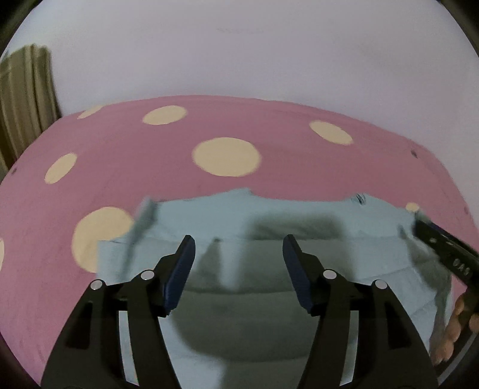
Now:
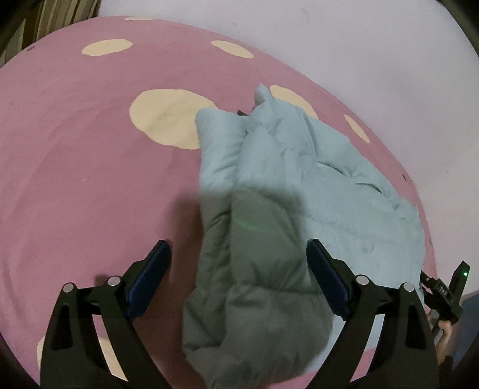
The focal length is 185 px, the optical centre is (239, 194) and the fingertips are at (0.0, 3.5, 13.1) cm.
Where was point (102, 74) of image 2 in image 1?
[57, 206]
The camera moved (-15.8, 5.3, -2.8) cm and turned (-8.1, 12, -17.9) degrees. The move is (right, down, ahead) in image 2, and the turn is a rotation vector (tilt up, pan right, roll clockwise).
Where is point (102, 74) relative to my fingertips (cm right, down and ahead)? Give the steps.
Same point in image 1: (57, 206)
Lens distortion: too large to triangulate
Estimated depth ≈ 15.5 cm
Right of the camera ≈ -18.2 cm
Down from the camera ≈ -16.0 cm
Offset = (right, down, depth) - fingertips = (-18.2, -16.0, 15.5) - (0.0, 3.5, 13.1) = (-18.2, -19.5, 2.4) cm
If I closed now, would that point be between the fingertips? no
